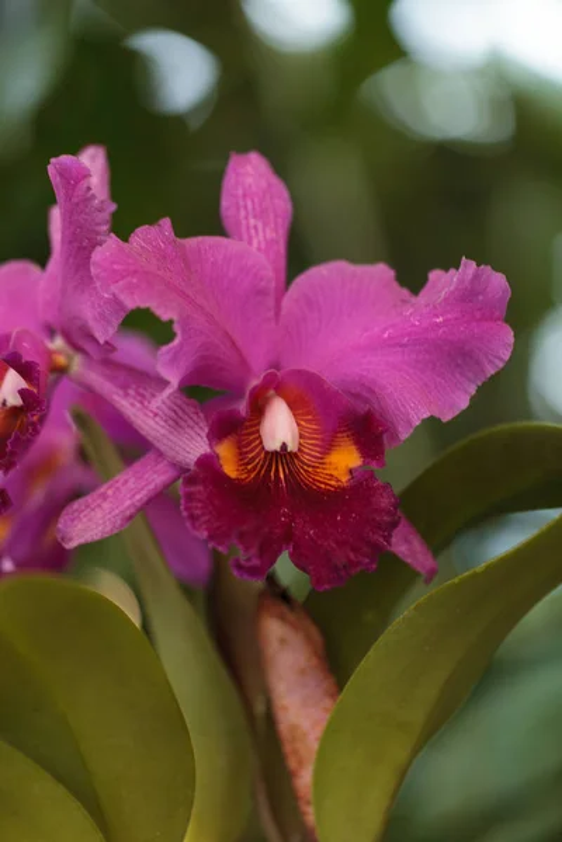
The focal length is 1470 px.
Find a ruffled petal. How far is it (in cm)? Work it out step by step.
Location: (398, 338)
Edge pixels: (283, 327), (510, 347)
Apparent size = √((510 − 283)² + (347 − 327)²) = 228 px
Actual size ≈ 7.2 cm
Distance from the camera = focal length × actual size / apparent size = 1470 × 7.2 / 228 = 46.4 cm
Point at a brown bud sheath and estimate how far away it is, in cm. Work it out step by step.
Location: (297, 689)
Edge pixels: (283, 597), (314, 838)
Apparent size = √((314 − 283)² + (838 − 597)²) = 243 px
Actual size ≈ 7.7 cm
Distance from the camera = focal length × actual size / apparent size = 1470 × 7.7 / 243 = 46.6 cm
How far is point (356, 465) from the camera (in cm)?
45.7
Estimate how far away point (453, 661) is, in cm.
44.3
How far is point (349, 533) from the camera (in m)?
0.446
